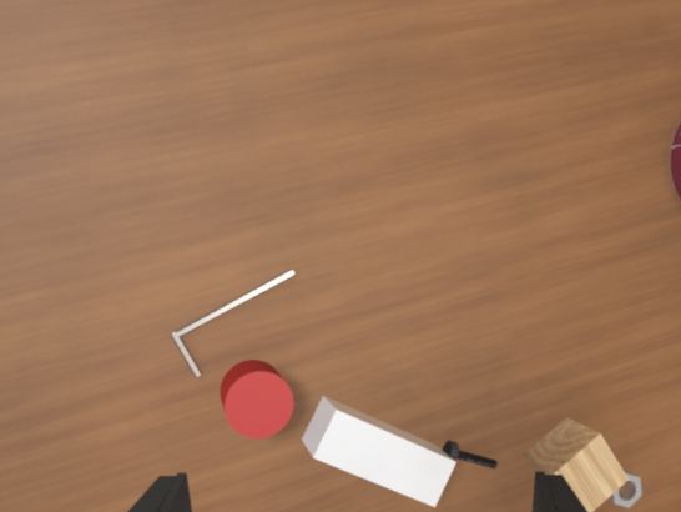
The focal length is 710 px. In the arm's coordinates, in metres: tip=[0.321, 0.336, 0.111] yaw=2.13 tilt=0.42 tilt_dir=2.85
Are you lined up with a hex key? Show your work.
Hex key: at (218, 312)
Going straight down, the gripper lands at: (253, 347)
Error right in the picture ≈ -0.017 m
Error up in the picture ≈ 0.019 m
Picture right, in the arm's axes = (cos(yaw), sin(yaw)) = (cos(2.13), sin(2.13)) = (-0.531, 0.848)
Picture up, in the arm's axes = (-sin(yaw), cos(yaw)) = (-0.848, -0.531)
Move = error right × picture right + error up × picture up = -0.017 × (-0.531, 0.848) + 0.019 × (-0.848, -0.531) = (-0.007, -0.025) m
Goal = tip + move = (0.321, 0.336) + (-0.007, -0.025) = (0.314, 0.311) m
Length of the move = √((-0.007)² + (-0.025)²) = 0.026 m
Lined up (within 0.02 m)? 0.026 ≥ 0.02, so no
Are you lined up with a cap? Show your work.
Cap: at (256, 398)
Going straight down, the gripper lands at: (253, 347)
Error right in the picture ≈ -0.003 m
Error up in the picture ≈ -0.018 m
Picture right, in the arm's axes = (cos(yaw), sin(yaw)) = (cos(2.13), sin(2.13)) = (-0.531, 0.848)
Picture up, in the arm's axes = (-sin(yaw), cos(yaw)) = (-0.848, -0.531)
Move = error right × picture right + error up × picture up = -0.003 × (-0.531, 0.848) + (-0.018) × (-0.848, -0.531) = (0.017, 0.007) m
Goal = tip + move = (0.321, 0.336) + (0.017, 0.007) = (0.338, 0.343) m
Length of the move = √(0.017² + 0.007²) = 0.018 m
Lined up (within 0.02 m)? 0.018 < 0.02, so yes
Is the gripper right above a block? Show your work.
Block: at (377, 451)
Going straight down, the gripper lands at: (253, 347)
Error right in the picture ≈ 0.055 m
Error up in the picture ≈ -0.050 m
Picture right, in the arm's axes = (cos(yaw), sin(yaw)) = (cos(2.13), sin(2.13)) = (-0.531, 0.848)
Picture up, in the arm's axes = (-sin(yaw), cos(yaw)) = (-0.848, -0.531)
Move = error right × picture right + error up × picture up = 0.055 × (-0.531, 0.848) + (-0.050) × (-0.848, -0.531) = (0.013, 0.073) m
Goal = tip + move = (0.321, 0.336) + (0.013, 0.073) = (0.334, 0.409) m
Length of the move = √(0.013² + 0.073²) = 0.074 m
Lined up (within 0.02 m)? 0.074 ≥ 0.02, so no
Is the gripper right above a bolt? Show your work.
Bolt: at (467, 456)
Going straight down, the gripper lands at: (253, 347)
Error right in the picture ≈ 0.112 m
Error up in the picture ≈ -0.066 m
Picture right, in the arm's axes = (cos(yaw), sin(yaw)) = (cos(2.13), sin(2.13)) = (-0.531, 0.848)
Picture up, in the arm's axes = (-sin(yaw), cos(yaw)) = (-0.848, -0.531)
Move = error right × picture right + error up × picture up = 0.112 × (-0.531, 0.848) + (-0.066) × (-0.848, -0.531) = (-0.004, 0.130) m
Goal = tip + move = (0.321, 0.336) + (-0.004, 0.130) = (0.317, 0.466) m
Length of the move = √((-0.004)² + 0.130²) = 0.130 m
Lined up (within 0.02 m)? 0.130 ≥ 0.02, so no
